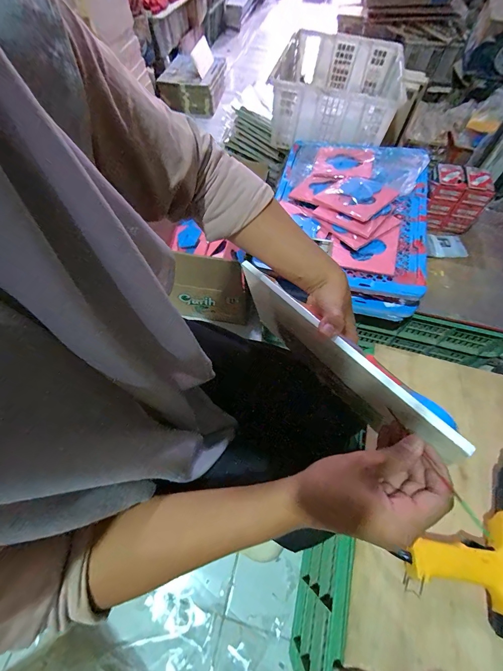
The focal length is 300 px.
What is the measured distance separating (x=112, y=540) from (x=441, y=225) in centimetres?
94.2

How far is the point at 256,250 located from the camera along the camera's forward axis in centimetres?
38.5

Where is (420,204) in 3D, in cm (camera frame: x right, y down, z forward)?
(40.8, -31.5, 71.6)

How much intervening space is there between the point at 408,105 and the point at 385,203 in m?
0.89

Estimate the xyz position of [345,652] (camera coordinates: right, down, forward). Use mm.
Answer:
(125, 421, 394)

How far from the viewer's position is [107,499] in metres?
0.24

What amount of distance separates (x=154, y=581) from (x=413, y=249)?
707 millimetres

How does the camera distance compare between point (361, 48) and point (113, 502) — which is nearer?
point (113, 502)

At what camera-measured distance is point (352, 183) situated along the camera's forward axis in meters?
0.73

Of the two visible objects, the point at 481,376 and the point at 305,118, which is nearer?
the point at 481,376

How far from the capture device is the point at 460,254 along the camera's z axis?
0.75 meters

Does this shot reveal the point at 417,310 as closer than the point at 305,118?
Yes

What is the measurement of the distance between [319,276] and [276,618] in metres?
0.74

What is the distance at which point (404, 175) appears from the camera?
76.6cm

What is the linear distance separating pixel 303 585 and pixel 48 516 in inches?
27.72

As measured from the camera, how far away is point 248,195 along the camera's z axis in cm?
34.4

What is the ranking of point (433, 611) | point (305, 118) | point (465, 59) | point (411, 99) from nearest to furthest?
point (433, 611)
point (305, 118)
point (411, 99)
point (465, 59)

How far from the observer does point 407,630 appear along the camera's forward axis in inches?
15.65

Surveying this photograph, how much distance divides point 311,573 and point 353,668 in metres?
0.27

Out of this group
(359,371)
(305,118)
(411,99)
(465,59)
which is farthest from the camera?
(465,59)

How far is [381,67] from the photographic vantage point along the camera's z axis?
1049 mm

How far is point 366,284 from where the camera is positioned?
0.61 metres

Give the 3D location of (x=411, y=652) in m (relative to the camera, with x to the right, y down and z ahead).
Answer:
(0.207, 0.411, 0.386)
